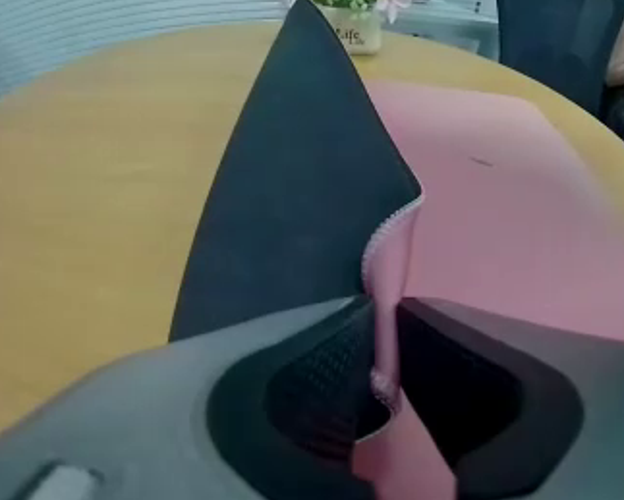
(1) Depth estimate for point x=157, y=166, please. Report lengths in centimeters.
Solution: It's about 24 cm away.
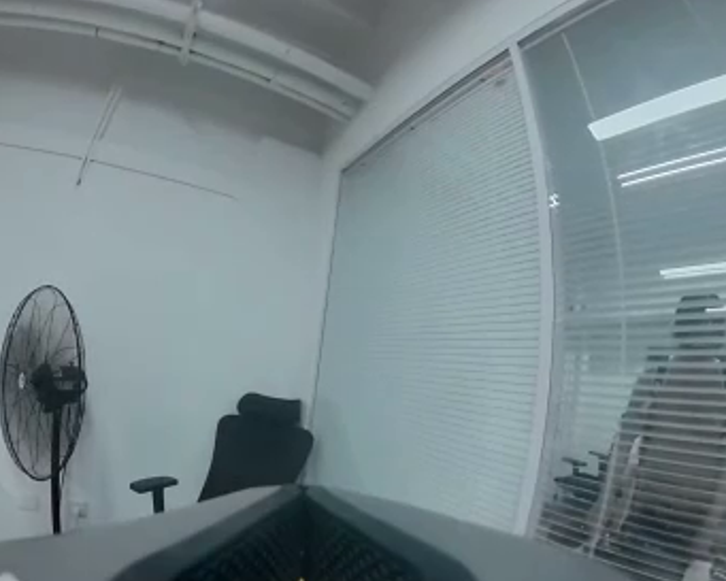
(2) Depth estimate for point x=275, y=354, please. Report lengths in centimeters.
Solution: It's about 172 cm away.
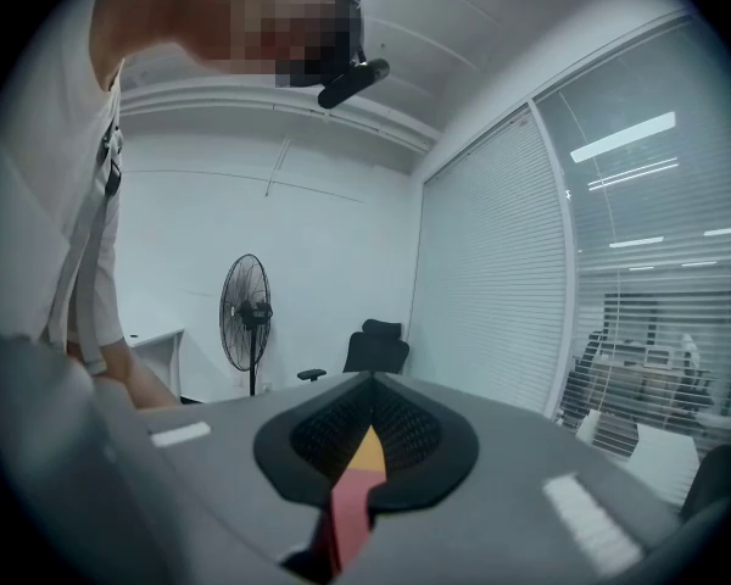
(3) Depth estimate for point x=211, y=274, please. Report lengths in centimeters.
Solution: It's about 133 cm away.
